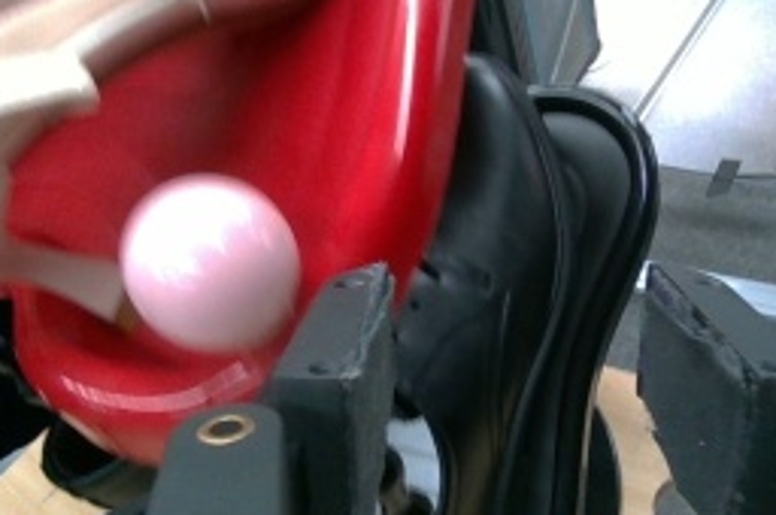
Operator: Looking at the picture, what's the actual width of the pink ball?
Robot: About 3.0 cm
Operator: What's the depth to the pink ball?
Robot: About 11.3 cm
